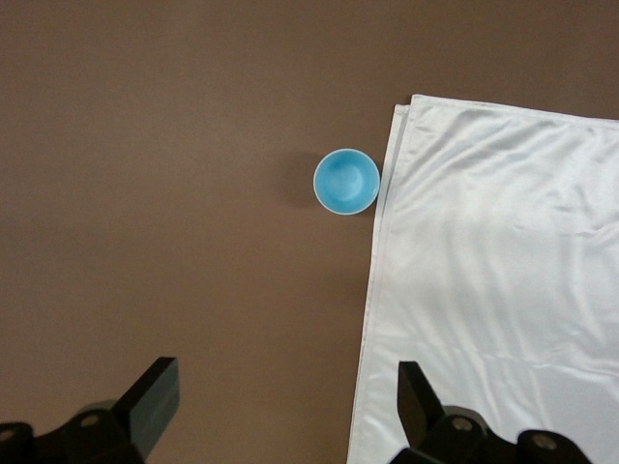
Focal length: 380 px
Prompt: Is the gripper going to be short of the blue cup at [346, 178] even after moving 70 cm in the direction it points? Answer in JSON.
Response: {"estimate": false}

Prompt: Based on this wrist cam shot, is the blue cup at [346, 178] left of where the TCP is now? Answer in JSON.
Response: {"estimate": false}

